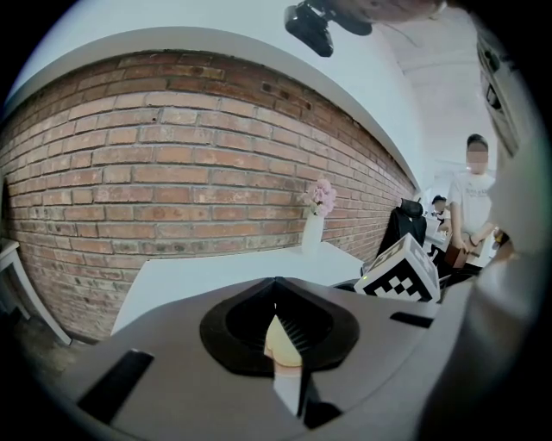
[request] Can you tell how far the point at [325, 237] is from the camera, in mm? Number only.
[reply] 689
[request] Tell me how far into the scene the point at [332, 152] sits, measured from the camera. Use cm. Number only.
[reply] 55.6
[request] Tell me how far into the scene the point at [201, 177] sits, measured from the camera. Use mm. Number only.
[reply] 351
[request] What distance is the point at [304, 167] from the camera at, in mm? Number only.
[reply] 507
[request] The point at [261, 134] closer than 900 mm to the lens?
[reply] yep
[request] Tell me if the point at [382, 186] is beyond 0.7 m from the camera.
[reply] yep
